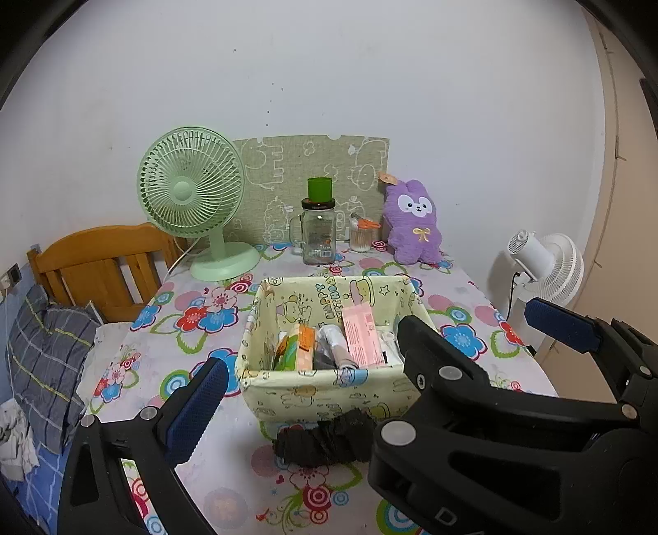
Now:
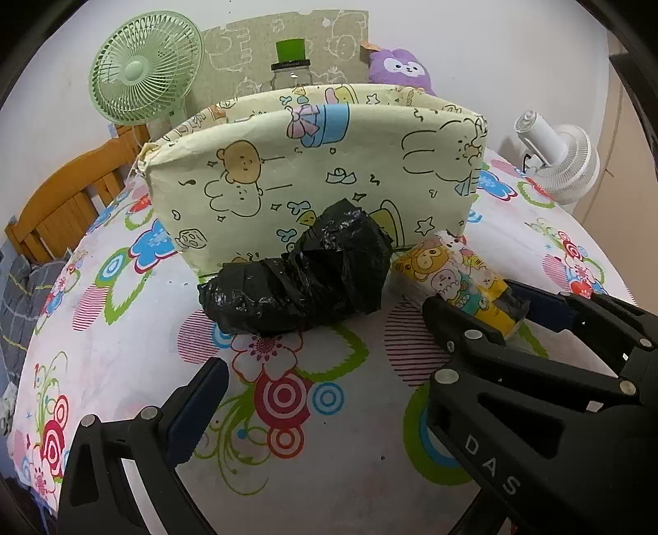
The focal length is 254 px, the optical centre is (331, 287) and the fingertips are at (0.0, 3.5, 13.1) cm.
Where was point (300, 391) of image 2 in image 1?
[326, 494]
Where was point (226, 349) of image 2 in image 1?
[284, 470]
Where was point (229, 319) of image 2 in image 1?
[286, 454]
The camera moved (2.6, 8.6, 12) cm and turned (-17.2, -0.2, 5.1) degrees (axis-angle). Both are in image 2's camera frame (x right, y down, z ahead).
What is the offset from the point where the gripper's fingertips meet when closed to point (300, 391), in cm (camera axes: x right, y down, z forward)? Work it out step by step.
Same point in image 1: (326, 494)
Lens distortion: too large to triangulate
Estimated depth ≈ 11.5 cm
Right of the camera ≈ -1.5 cm
Down from the camera ≈ 5.0 cm
From the fingertips = (right, down, depth) − fingertips = (-1.5, 5.0, 11.5) − (0.0, 3.5, 13.1) = (-1.5, 1.5, -1.6) cm
Would closing now pinch that exact spot? maybe
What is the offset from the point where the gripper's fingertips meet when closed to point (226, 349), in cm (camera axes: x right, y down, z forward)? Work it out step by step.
Same point in image 1: (284, 470)
Lens distortion: large, but it mostly cancels out here
With the camera's turn undone = (284, 470) rotated by (17.2, 0.2, -5.1) degrees = (303, 375)
Disparity in x = 303 − 226 = 77 px
Pixels from centre = 303 − 331 = -28 px
Depth = (focal length × move right − pixels from centre × move ahead) ÷ disparity = (254 × 2.6 − (-28) × 12) ÷ 77 = (660.4 − (-336)) ÷ 77 = 996.4 ÷ 77 = 12.9 cm
Right of the camera ≈ -5.8 cm
Down from the camera ≈ 3.4 cm
From the fingertips = (right, down, depth) − fingertips = (-5.8, 3.4, 12.9) − (0.0, 3.5, 13.1) = (-5.8, -0.1, -0.2) cm
Would closing now pinch that exact spot? no
